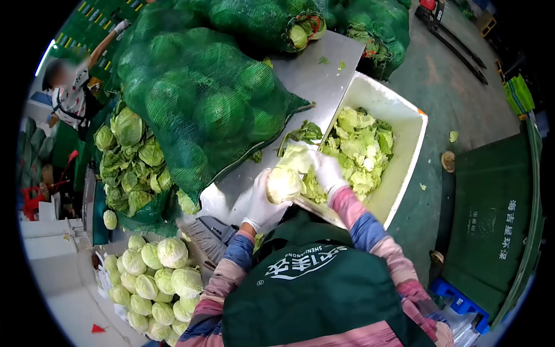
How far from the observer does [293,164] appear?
552 millimetres

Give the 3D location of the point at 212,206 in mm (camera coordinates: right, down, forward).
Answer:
(-261, 109, 600)

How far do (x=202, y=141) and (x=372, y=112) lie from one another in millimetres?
901

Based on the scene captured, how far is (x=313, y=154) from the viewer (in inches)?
18.55

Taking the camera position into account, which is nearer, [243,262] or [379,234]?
[379,234]

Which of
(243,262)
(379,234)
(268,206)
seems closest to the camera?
(379,234)

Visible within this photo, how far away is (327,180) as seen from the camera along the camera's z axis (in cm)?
43.9

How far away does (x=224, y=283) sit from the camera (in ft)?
1.05

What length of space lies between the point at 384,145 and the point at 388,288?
816 millimetres

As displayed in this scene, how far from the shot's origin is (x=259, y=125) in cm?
46.3

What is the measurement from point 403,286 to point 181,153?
53.8 cm

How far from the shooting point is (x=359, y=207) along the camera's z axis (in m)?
0.37

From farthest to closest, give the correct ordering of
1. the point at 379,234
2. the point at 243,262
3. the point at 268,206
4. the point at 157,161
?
the point at 157,161 → the point at 268,206 → the point at 243,262 → the point at 379,234

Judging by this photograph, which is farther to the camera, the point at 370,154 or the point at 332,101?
the point at 370,154

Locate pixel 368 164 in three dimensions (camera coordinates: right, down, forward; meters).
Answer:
(0.439, -0.065, 0.859)

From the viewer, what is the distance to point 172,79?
284 mm

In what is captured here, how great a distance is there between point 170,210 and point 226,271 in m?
0.45

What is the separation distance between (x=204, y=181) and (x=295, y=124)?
345 millimetres

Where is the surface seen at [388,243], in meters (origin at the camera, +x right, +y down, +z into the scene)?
(0.211, 0.136, 0.298)

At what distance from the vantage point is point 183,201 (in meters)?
0.61

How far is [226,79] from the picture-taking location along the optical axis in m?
0.36

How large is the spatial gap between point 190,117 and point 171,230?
1.723 feet

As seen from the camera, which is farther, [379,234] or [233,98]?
[233,98]
